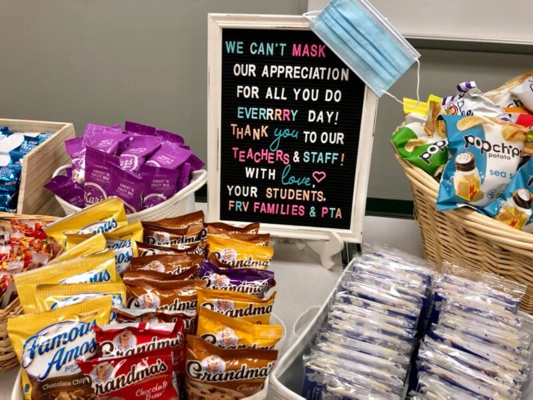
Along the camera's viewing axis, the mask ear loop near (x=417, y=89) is 110.8 cm out.
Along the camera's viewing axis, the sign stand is 112.7 cm out.
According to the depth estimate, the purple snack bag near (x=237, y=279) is 95.1 cm from the camera.
